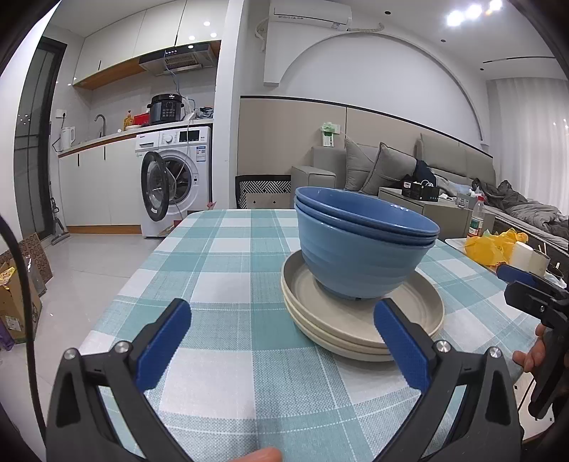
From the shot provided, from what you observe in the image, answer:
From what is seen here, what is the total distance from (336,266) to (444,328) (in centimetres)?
17.4

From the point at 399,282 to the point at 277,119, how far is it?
201.8 cm

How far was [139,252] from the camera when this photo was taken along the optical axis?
1316 millimetres

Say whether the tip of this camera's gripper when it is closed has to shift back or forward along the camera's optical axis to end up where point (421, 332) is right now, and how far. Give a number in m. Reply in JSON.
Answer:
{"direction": "back", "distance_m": 0.057}

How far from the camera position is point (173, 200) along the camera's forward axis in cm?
144.7

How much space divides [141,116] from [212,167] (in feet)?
3.542

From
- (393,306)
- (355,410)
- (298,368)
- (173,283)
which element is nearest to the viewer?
(393,306)

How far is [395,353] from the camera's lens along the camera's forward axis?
3.14 inches

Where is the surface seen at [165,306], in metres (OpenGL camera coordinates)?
(-0.142, -0.086, -0.227)

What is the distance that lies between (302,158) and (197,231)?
1732mm

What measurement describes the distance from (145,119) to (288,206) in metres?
1.681

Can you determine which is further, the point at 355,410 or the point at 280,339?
the point at 280,339

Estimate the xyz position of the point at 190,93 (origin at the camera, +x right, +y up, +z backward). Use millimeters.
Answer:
(-912, 1405, -1673)

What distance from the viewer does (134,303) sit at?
22.1 centimetres

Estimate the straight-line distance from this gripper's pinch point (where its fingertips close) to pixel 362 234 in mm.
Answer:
78

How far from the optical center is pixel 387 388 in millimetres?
136

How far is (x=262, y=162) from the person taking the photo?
6.514ft

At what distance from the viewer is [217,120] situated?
133.1 centimetres

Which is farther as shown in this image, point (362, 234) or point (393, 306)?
point (362, 234)

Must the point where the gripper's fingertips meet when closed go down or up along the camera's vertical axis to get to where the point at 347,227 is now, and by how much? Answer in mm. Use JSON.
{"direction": "up", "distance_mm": 41}

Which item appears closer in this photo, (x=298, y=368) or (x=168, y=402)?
(x=168, y=402)

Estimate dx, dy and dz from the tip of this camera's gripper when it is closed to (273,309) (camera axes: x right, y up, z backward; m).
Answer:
(-0.011, -0.051, -0.116)

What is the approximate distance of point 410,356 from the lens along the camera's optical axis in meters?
0.069

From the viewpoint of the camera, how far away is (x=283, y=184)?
2.053 m

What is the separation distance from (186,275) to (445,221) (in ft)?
3.470

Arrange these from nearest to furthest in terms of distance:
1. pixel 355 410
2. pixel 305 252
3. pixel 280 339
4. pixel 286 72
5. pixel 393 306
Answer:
pixel 393 306, pixel 355 410, pixel 280 339, pixel 305 252, pixel 286 72

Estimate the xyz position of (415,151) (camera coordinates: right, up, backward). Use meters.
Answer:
(1.516, 0.969, -2.030)
